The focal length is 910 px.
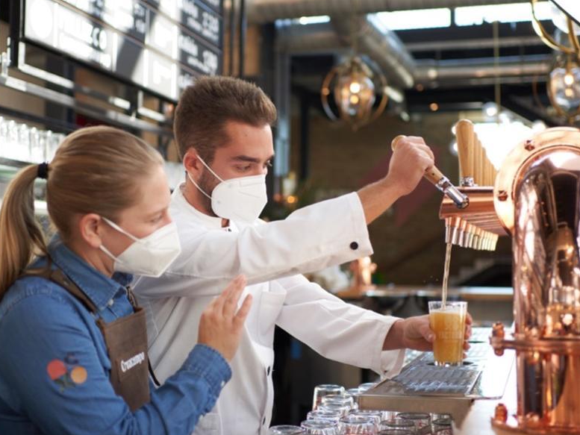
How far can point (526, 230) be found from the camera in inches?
49.2

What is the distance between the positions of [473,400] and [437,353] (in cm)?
21

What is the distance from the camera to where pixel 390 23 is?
12553 millimetres

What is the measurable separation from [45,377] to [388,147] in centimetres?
1582

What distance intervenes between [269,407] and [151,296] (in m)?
0.37

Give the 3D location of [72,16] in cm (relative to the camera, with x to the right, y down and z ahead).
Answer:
(-98, -90, 406)

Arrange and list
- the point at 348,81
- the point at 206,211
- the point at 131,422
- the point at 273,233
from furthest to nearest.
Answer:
the point at 348,81, the point at 206,211, the point at 273,233, the point at 131,422

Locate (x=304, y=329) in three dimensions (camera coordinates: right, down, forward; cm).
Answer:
(4, 28, 227)

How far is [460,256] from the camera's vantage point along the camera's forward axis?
708 inches

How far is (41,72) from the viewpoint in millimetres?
4056

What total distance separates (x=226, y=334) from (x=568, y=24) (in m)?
4.24

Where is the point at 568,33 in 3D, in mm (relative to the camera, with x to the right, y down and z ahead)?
(1635, -1083, 5376)

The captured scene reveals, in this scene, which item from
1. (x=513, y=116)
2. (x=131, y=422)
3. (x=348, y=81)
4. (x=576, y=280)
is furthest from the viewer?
(x=513, y=116)

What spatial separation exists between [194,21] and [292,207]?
4809 millimetres

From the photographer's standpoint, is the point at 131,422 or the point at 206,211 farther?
the point at 206,211

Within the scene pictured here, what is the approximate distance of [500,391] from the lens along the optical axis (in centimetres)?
169

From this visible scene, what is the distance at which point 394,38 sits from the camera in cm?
1103

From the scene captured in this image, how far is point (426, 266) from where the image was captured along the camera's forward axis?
17.8 metres

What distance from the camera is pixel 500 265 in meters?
17.0

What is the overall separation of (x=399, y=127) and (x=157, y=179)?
16.2 meters

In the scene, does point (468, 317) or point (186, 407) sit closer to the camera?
point (186, 407)

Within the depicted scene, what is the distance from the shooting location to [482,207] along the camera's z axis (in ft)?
4.90

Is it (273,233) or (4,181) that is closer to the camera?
(273,233)
